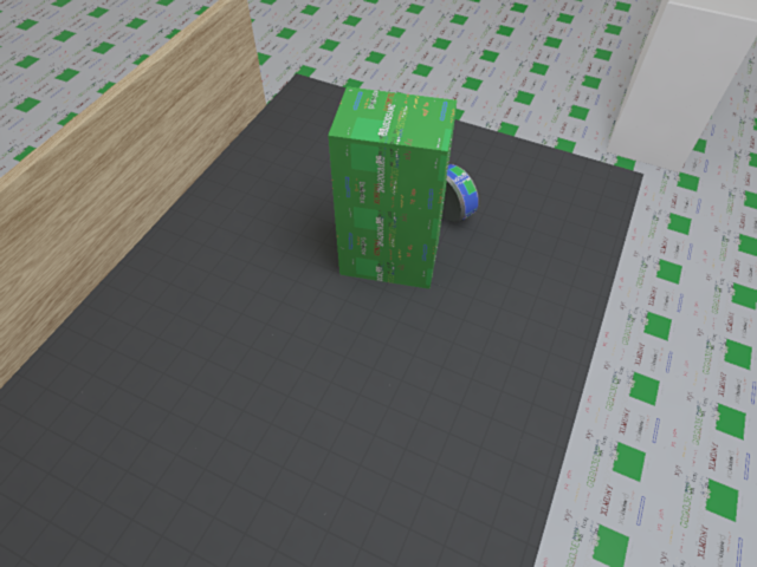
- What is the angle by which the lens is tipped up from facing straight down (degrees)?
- 36 deg
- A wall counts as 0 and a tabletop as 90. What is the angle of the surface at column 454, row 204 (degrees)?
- 1 deg
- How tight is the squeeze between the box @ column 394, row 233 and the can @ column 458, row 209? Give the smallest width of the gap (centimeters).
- 3.7 centimetres
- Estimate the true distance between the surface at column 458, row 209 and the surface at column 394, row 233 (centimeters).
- 15.8 centimetres
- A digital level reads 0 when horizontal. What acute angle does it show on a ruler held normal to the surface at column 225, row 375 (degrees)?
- 90 deg
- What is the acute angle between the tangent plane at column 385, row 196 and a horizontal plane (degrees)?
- 90 deg
